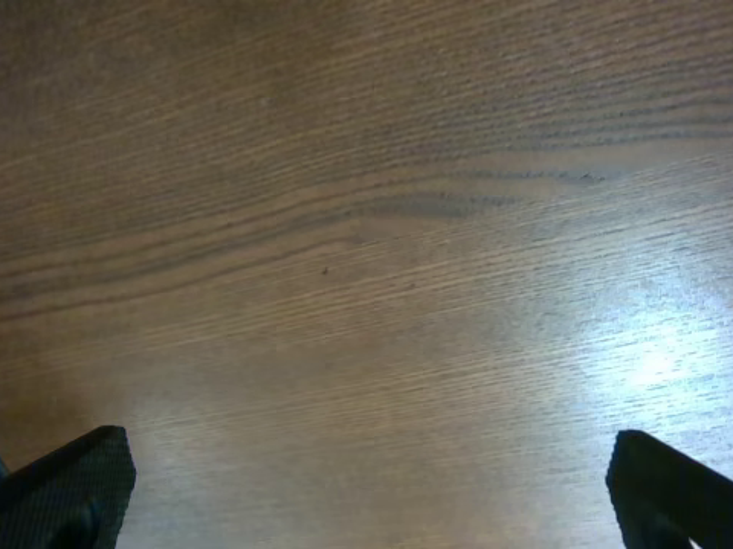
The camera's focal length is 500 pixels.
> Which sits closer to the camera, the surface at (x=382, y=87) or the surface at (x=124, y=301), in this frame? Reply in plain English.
It's the surface at (x=382, y=87).
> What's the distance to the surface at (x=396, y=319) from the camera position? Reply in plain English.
It's about 0.219 m away.
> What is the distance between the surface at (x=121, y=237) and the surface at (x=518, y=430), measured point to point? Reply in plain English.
~0.202 m
